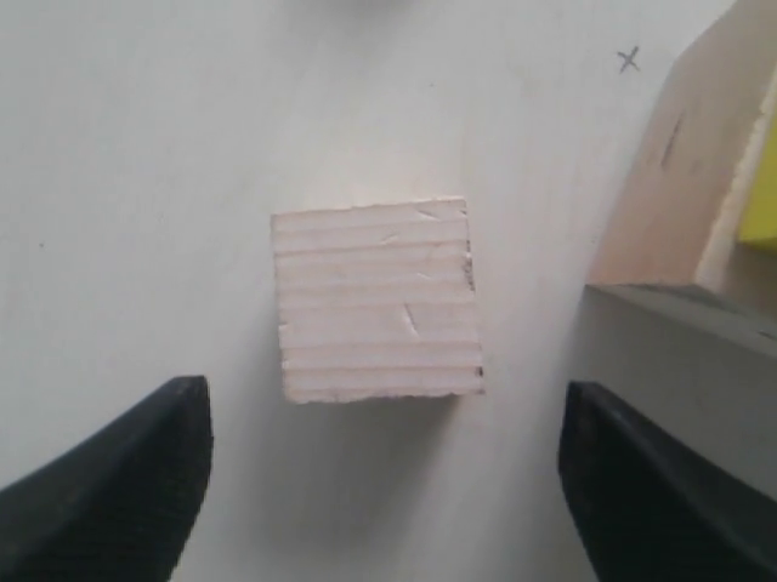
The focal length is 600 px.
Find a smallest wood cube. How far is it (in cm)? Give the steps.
Position in the image: (376, 284)
Edge pixels: (280, 311), (473, 295)
Size in the image = √((473 − 280)² + (311 − 295)²) = 194 px
Physical size ≈ 4.8 cm
Depth = focal length × physical size / size in the image = 600 × 4.8 / 194 = 14.8 cm
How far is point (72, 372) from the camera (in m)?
0.204
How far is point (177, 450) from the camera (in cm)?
10.2
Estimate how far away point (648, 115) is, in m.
0.193
